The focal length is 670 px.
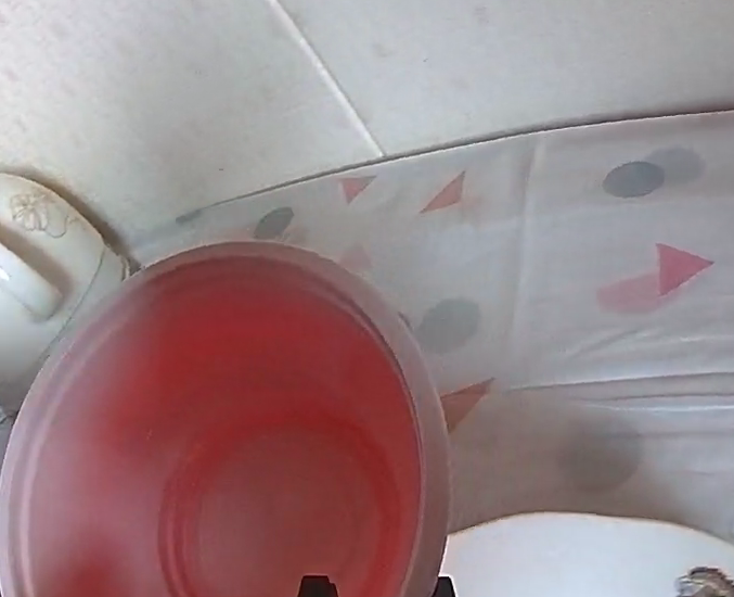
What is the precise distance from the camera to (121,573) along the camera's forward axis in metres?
0.16

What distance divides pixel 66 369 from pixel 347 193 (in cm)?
27.8

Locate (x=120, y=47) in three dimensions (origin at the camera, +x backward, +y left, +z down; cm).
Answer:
(-39.2, 15.6, -16.8)

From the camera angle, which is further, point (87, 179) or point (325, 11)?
point (87, 179)

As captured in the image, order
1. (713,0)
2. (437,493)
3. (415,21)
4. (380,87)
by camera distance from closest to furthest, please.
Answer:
(437,493)
(713,0)
(415,21)
(380,87)

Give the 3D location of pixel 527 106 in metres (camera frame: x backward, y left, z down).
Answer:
(-0.378, -0.093, -0.116)

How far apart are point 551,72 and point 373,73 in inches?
4.05

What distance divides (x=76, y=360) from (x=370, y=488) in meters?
0.08

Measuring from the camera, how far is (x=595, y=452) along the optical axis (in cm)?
22.9

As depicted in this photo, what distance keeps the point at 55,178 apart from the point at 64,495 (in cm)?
41.2

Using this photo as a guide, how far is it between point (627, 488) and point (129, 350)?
168mm

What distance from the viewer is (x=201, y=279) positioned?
0.16m

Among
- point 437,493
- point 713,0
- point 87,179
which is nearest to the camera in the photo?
point 437,493

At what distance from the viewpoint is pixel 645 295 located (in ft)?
0.86

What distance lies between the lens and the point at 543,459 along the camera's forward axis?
0.778ft

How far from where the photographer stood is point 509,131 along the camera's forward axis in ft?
1.30

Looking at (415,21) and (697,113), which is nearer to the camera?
(697,113)

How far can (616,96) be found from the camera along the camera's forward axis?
356 mm

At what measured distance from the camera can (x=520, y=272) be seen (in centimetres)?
30.4

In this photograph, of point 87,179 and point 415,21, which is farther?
point 87,179

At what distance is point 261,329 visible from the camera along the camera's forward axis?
0.17 m

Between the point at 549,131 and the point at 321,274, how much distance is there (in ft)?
0.88

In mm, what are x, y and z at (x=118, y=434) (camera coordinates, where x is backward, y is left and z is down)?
(-169, 67, 35)
